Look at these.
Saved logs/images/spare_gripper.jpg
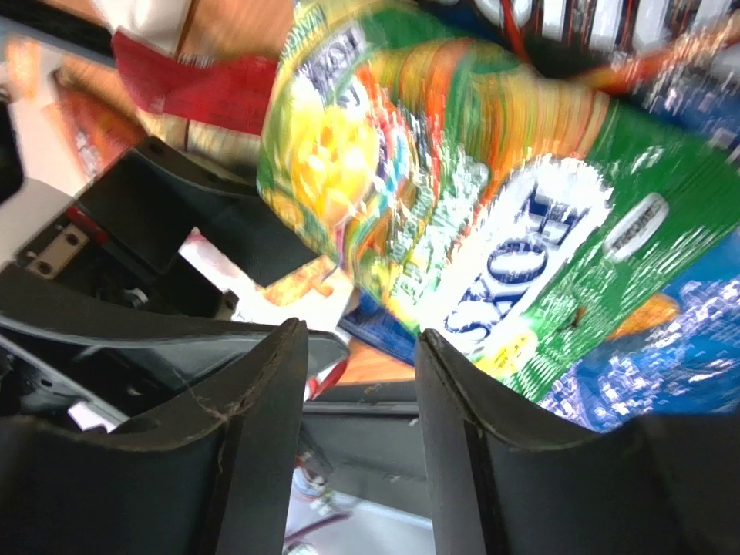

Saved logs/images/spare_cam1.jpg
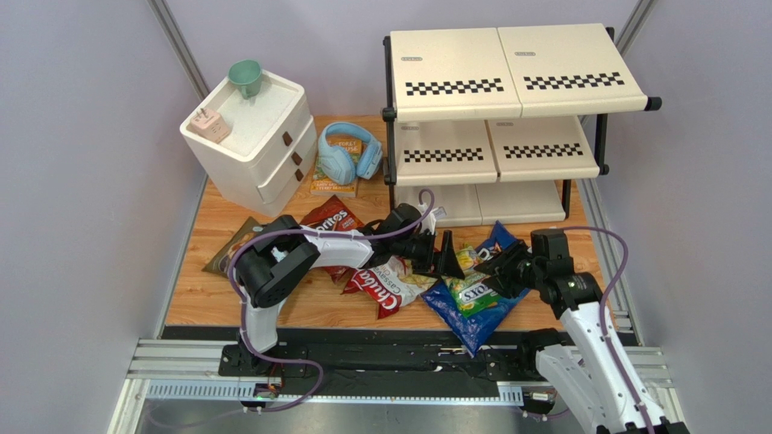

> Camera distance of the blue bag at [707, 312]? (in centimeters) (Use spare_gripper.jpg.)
14.3 cm
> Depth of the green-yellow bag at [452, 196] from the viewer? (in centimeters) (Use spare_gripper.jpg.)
14.8 cm
